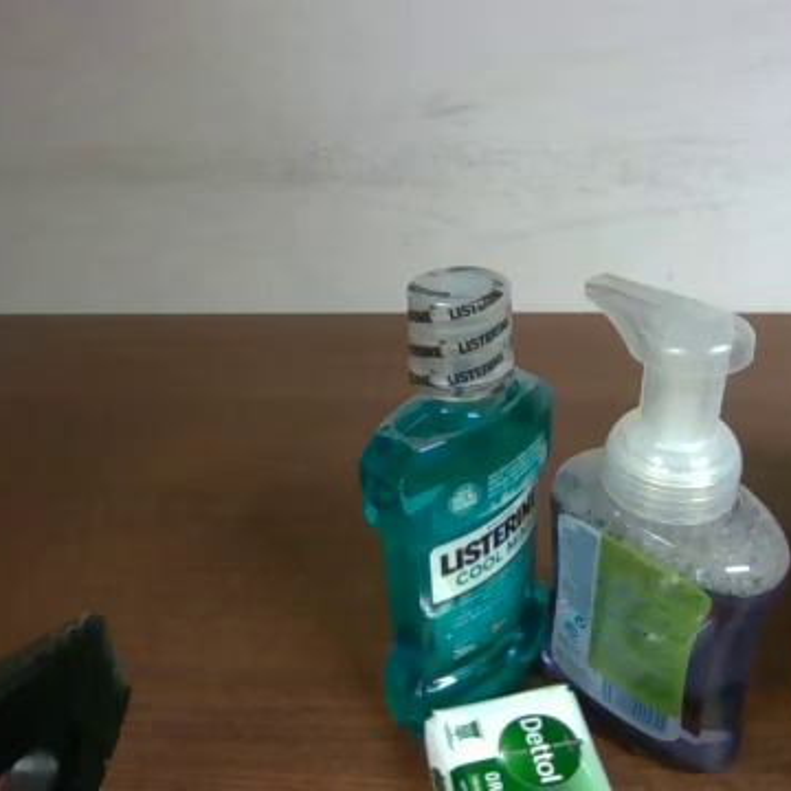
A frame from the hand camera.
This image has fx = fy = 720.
1. Would the green Dettol soap bar be to the left of the fingers in this picture?
A. Yes B. No
B.
2. The green Dettol soap bar remains still. In the picture, must the teal Listerine bottle travel down or up to get to it?
A. up B. down
B.
3. Would the gripper's fingertips be short of the green Dettol soap bar after a 20 cm push forward?
A. Yes B. No
B.
